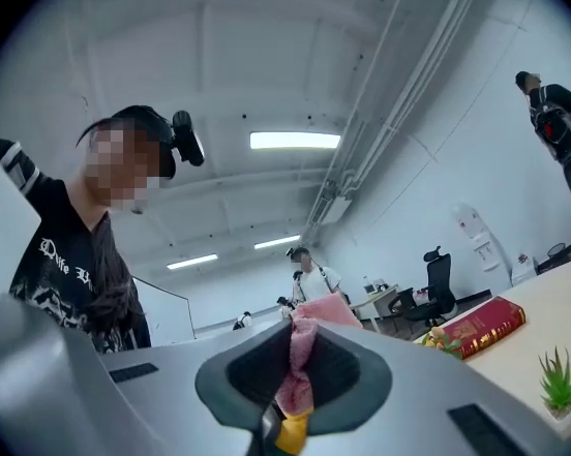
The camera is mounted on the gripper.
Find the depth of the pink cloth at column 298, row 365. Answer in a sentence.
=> The camera depth at the pink cloth at column 298, row 365 is 0.3 feet.
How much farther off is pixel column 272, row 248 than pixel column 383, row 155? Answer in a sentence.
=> From the camera, pixel column 272, row 248 is more distant than pixel column 383, row 155 by 8.5 feet.
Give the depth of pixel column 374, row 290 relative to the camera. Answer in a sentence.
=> Pixel column 374, row 290 sits 10.6 feet from the camera.
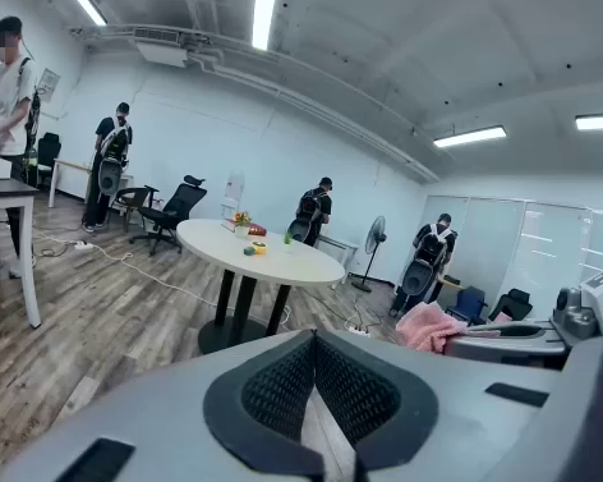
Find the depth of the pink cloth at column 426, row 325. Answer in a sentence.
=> The camera depth at the pink cloth at column 426, row 325 is 0.5 feet.
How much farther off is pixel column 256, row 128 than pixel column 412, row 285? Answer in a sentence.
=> From the camera, pixel column 256, row 128 is more distant than pixel column 412, row 285 by 2.3 feet.
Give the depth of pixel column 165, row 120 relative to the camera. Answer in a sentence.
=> Pixel column 165, row 120 sits 9.3 feet from the camera.
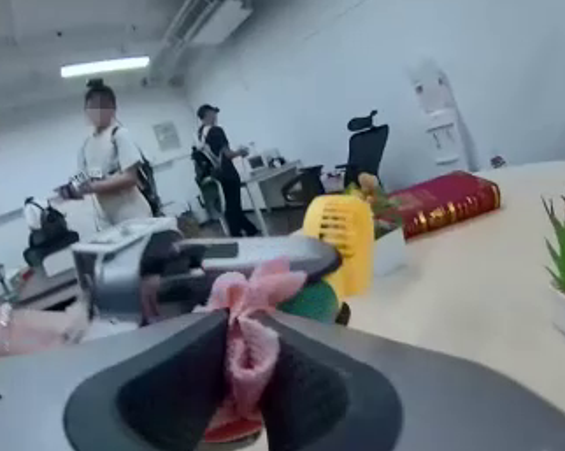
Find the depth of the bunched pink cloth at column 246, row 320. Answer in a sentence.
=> The camera depth at the bunched pink cloth at column 246, row 320 is 0.4 feet.
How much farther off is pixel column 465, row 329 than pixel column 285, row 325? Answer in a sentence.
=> From the camera, pixel column 465, row 329 is more distant than pixel column 285, row 325 by 0.5 feet.
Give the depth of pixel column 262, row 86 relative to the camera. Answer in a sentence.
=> Pixel column 262, row 86 sits 11.7 feet from the camera.
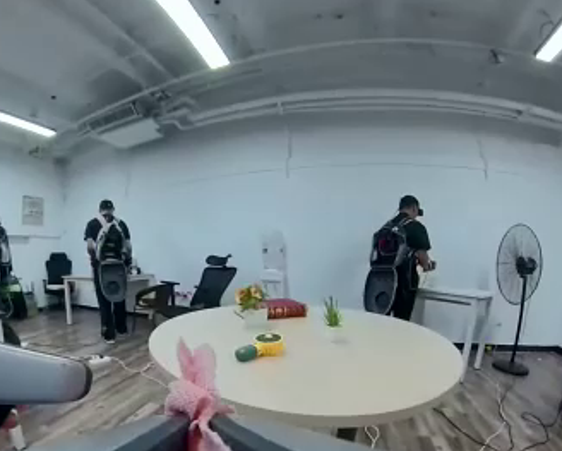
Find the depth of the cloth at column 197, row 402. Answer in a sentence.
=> The camera depth at the cloth at column 197, row 402 is 0.3 feet.
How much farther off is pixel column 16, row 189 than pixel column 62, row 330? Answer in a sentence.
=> From the camera, pixel column 16, row 189 is more distant than pixel column 62, row 330 by 2.3 feet.
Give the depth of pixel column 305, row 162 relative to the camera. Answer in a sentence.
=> Pixel column 305, row 162 sits 11.9 feet from the camera.
